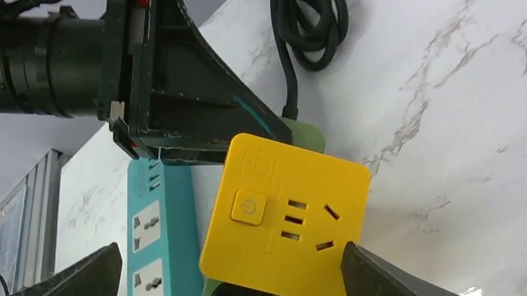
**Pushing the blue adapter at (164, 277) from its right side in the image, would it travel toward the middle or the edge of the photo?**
the edge

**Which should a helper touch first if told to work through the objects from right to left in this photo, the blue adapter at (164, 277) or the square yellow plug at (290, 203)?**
the square yellow plug

